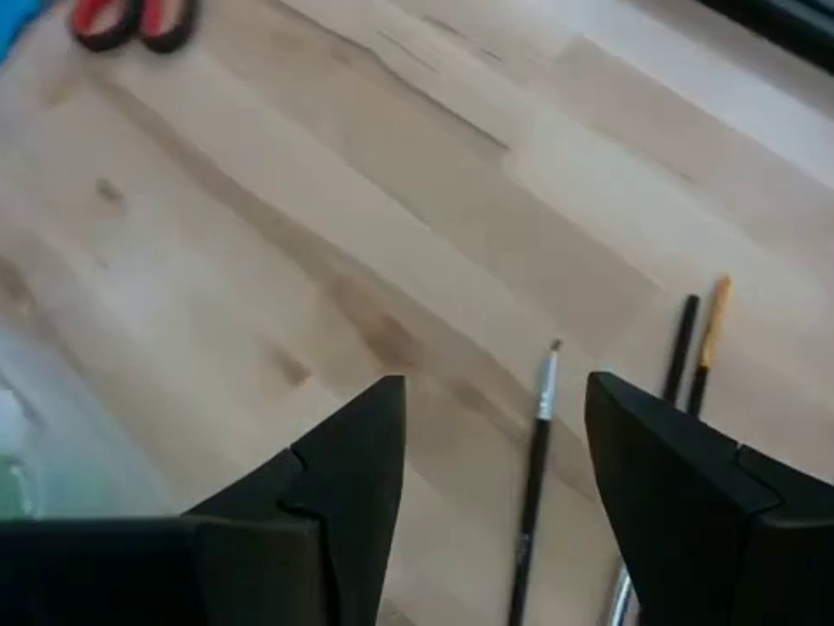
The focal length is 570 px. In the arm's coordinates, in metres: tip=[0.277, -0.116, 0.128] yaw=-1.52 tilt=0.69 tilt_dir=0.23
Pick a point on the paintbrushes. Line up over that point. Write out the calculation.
Paintbrushes: pixel (536, 470)
Where the gripper would land: (528, 456)
Gap right in the image ≈ 0.003 m
Gap up in the image ≈ -0.005 m
Image right, in the arm's axes = (cos(yaw), sin(yaw)) = (cos(-1.52), sin(-1.52)) = (0.051, -0.999)
Image up, in the arm's axes = (-sin(yaw), cos(yaw)) = (0.999, 0.051)
Move = gap right × image right + gap up × image up = 0.003 × (0.051, -0.999) + (-0.005) × (0.999, 0.051) = (-0.005, -0.003) m
New position = tip + move = (0.277, -0.116) + (-0.005, -0.003) = (0.272, -0.119) m
Distance to move = √((-0.005)² + (-0.003)²) = 0.006 m
Lined up to begin with (within 0.02 m)? 0.006 < 0.02, so yes
